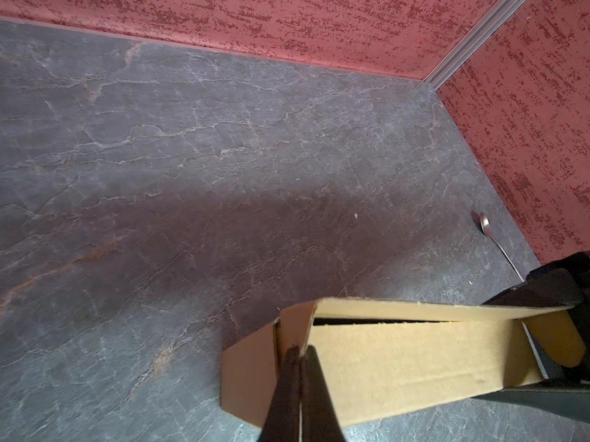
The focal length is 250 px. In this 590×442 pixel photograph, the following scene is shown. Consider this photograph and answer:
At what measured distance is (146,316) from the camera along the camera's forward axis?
213 millimetres

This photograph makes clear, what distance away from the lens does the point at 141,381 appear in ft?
0.64

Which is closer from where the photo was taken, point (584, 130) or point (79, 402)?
point (79, 402)

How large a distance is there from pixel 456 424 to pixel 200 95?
1.628 feet

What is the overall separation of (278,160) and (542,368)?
1.013ft

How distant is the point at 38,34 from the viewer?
0.876 feet

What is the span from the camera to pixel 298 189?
1.095 ft

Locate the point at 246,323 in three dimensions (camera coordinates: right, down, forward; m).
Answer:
(-0.047, 0.093, 0.243)

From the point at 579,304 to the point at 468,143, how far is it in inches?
25.12

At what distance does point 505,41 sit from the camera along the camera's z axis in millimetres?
564

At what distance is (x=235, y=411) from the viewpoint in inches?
6.65

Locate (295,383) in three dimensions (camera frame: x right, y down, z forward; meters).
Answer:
(0.000, 0.045, 0.075)

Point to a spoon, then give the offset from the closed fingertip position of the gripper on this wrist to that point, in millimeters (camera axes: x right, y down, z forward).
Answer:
(486,225), offset (380, -41, 392)

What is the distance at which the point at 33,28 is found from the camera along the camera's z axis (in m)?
0.27

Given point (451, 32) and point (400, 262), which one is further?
point (451, 32)

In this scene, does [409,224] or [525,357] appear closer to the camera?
[525,357]

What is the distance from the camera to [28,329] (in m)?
0.18

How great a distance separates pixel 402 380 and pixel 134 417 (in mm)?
193
